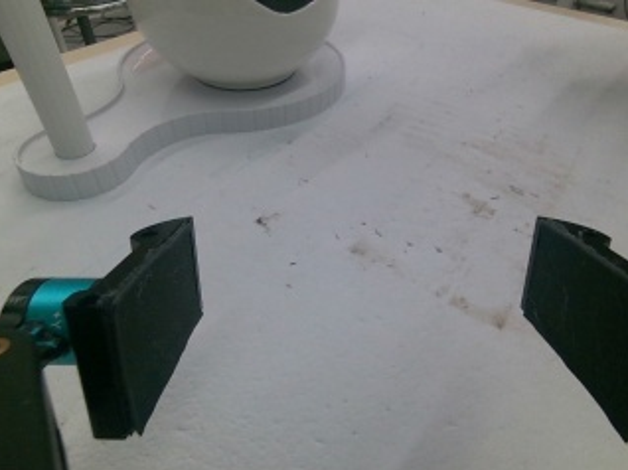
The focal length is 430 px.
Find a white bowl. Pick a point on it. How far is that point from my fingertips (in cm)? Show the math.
Where the fingertips would meet: pixel (360, 265), depth ≈ 11.4 cm
White bowl: pixel (237, 44), depth ≈ 24.9 cm
Forward = object depth - fingertip depth = 24.9 - 11.4 = 13.5 cm
Right of the fingertips ≈ -6.0 cm
Down from the fingertips ≈ -12.0 cm
Distance = √(forward² + right² + down²) = √(13.5² + (-6.0)² + (-12.0)²) = 19.0 cm
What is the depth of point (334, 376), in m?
0.158
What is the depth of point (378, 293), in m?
0.186
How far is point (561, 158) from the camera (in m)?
0.273
